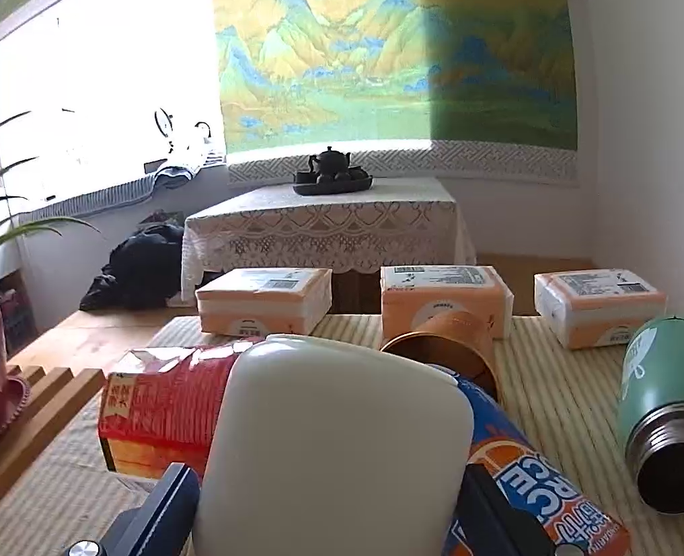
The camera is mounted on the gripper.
farther from camera: the surface at (551, 120) or the surface at (56, 171)? -> The surface at (56, 171).
Which sits further from the lens, the surface at (436, 183) or the surface at (187, 343)? -> The surface at (436, 183).
Check if the surface at (395, 185) is closer to camera than the surface at (582, 273). Answer yes or no. -> No.
Could you estimate how far the surface at (129, 440) is from the camera (m)? -> 0.15 metres.
